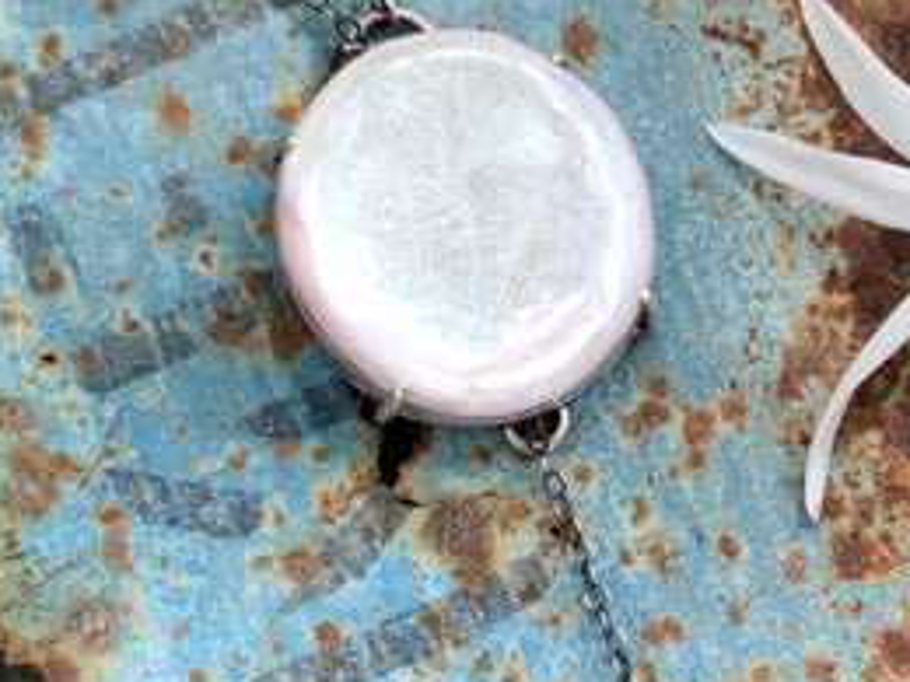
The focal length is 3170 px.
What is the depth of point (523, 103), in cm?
17.3
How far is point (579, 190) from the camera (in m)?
0.173
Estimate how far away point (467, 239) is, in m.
0.174
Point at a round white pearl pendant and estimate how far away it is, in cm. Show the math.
Position in the image: (463, 229)
Edge pixels: (379, 43), (547, 407)
Size in the image = sqrt((547 - 379)^2 + (407 - 43)^2) = 401 px
Actual size ≈ 2.2 cm
Depth = focal length * actual size / size in the image = 3170 * 2.2 / 401 = 17.4 cm
